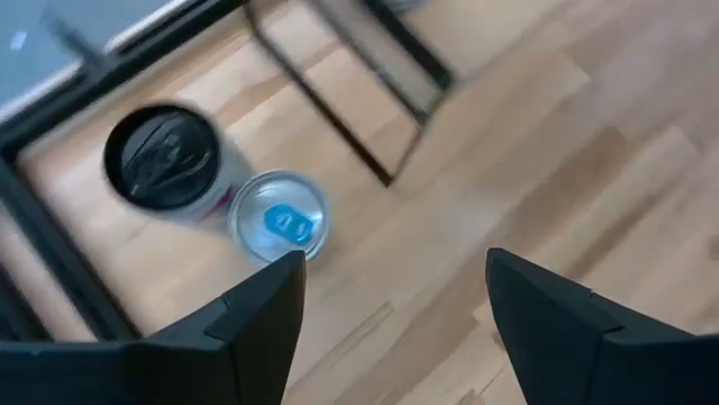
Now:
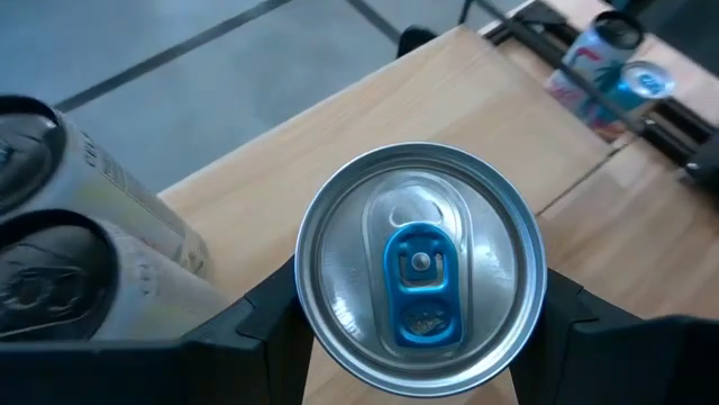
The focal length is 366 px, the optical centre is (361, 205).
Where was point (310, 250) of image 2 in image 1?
moved
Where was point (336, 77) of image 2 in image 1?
out of view
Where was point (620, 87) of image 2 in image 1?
out of view
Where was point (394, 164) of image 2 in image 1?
moved
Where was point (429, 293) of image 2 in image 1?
moved
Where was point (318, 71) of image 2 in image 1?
out of view
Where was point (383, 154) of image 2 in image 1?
moved
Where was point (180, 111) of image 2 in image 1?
out of view
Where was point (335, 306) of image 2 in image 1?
moved
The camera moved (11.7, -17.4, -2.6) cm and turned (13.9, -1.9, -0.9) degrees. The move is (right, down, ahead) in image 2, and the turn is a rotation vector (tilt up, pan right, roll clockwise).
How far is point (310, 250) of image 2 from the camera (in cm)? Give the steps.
In image 1: it moved, so can't triangulate
Estimated depth ≈ 7.9 cm
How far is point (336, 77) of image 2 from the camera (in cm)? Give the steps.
In image 1: out of view, so can't triangulate
Estimated depth ≈ 164.3 cm
